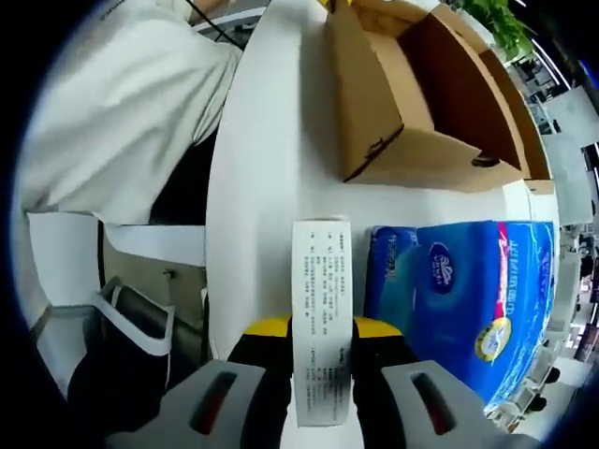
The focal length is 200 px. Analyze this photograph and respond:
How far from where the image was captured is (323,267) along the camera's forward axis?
95 mm

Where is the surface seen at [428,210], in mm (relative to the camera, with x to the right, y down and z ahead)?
(114, -18, 177)

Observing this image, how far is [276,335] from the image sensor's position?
8.2cm

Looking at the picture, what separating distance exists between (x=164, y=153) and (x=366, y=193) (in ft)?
0.779

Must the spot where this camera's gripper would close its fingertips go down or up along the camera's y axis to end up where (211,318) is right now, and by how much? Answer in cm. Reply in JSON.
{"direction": "down", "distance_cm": 2.1}

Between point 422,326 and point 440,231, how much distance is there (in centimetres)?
4.9

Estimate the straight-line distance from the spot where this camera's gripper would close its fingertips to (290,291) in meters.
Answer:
0.039

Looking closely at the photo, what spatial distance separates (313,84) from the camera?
0.167m

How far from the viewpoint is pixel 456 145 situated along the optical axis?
7.9 cm

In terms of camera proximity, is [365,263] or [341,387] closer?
[341,387]

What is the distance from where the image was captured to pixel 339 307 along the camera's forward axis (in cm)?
8.9

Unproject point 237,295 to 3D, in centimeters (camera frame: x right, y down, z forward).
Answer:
(-6.3, 5.4, 14.2)

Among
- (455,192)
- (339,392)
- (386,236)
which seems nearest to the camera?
(339,392)

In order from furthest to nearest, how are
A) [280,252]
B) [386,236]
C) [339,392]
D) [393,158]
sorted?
[280,252] → [386,236] → [393,158] → [339,392]

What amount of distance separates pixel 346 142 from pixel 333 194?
4.6 centimetres

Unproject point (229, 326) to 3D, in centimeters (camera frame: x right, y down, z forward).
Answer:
(-7.2, 8.3, 13.9)

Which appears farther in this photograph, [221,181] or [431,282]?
[221,181]

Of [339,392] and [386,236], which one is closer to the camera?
[339,392]

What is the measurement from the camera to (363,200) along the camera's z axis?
0.542ft

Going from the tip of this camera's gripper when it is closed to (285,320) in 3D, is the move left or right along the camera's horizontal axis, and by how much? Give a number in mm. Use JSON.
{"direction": "left", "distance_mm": 28}

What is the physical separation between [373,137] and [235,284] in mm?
144

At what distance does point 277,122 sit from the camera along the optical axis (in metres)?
0.158

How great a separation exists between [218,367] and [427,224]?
0.199 meters

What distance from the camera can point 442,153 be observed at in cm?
9.2

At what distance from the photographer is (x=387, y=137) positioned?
0.085 m

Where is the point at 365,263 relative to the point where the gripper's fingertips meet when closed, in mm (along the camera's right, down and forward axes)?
(30, -26, 33)

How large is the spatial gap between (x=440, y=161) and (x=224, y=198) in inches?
6.34
